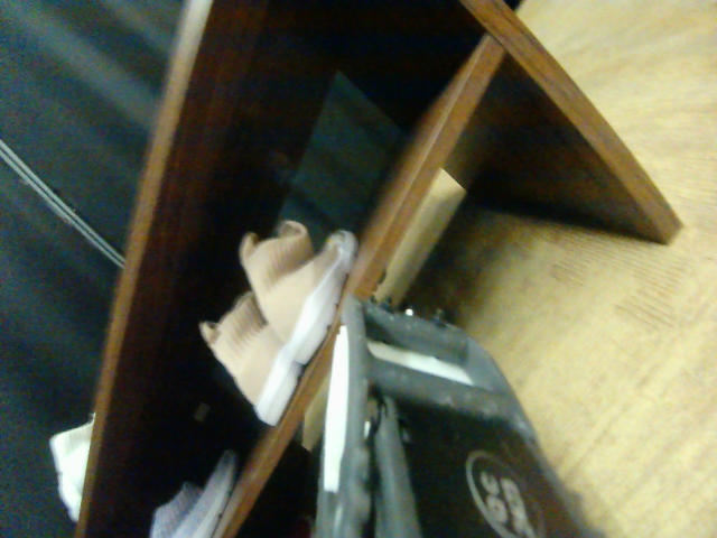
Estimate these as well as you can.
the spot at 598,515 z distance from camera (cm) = 12.2
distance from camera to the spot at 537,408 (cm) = 16.9
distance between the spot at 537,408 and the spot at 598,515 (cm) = 5.1
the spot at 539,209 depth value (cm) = 24.3
